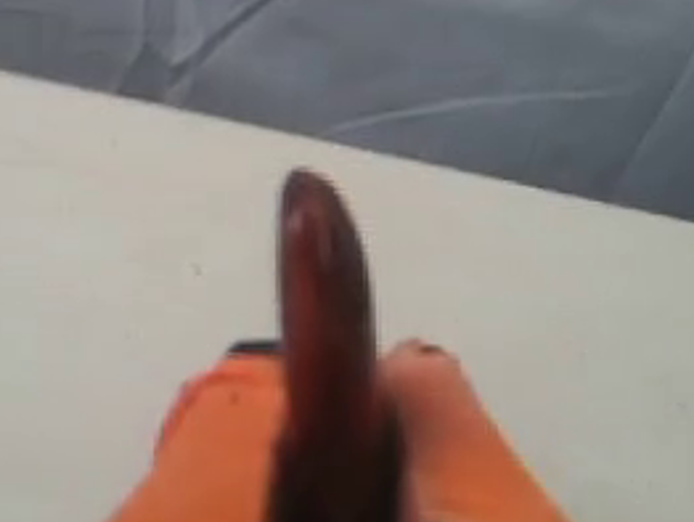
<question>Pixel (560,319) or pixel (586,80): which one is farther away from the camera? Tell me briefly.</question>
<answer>Pixel (586,80) is the farther one.</answer>
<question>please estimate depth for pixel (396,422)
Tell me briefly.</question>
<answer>Depth: 10.3cm.</answer>
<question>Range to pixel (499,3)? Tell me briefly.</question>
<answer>It's roughly 62.1cm from the lens.</answer>
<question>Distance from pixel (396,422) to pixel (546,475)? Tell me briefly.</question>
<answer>Roughly 33.8cm.</answer>
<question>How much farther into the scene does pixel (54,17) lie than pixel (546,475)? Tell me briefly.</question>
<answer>Roughly 18.7cm.</answer>
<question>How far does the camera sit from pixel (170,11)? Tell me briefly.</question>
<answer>Its depth is about 61.9cm.</answer>
